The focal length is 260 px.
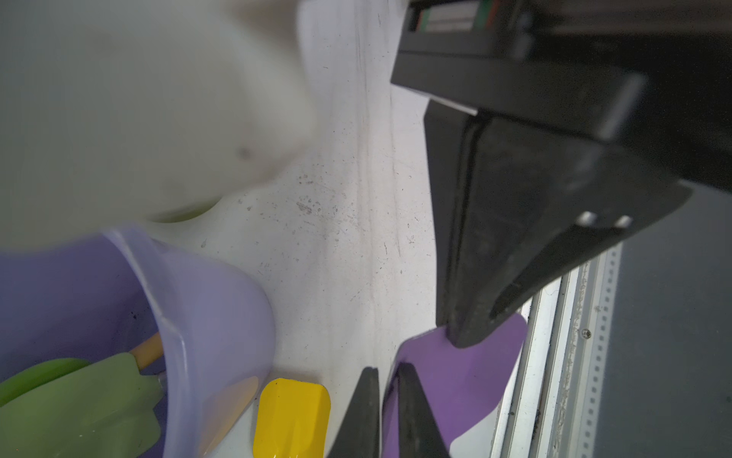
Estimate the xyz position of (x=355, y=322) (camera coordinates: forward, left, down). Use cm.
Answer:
(28.1, 2.6, 9.4)

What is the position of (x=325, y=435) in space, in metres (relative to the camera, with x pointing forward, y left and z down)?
(0.254, 0.054, 0.190)

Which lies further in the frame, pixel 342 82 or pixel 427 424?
pixel 342 82

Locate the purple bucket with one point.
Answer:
[214, 317]

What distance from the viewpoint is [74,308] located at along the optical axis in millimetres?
223

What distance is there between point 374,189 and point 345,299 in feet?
0.406

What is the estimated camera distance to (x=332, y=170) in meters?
0.307

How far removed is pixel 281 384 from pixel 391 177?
0.773 ft

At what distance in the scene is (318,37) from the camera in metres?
0.334

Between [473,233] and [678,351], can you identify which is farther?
[678,351]

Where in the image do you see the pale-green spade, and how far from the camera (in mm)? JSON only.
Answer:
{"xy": [79, 408], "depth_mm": 172}

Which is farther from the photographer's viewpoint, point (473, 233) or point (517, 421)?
point (517, 421)

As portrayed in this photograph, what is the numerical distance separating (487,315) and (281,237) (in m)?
0.247

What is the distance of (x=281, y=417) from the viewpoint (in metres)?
0.243

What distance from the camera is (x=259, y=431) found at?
0.792 ft

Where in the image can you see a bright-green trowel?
(36, 376)

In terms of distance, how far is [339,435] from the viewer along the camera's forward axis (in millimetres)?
62

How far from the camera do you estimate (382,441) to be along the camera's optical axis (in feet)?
0.196

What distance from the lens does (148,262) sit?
10.9 centimetres

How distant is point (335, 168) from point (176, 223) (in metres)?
0.184
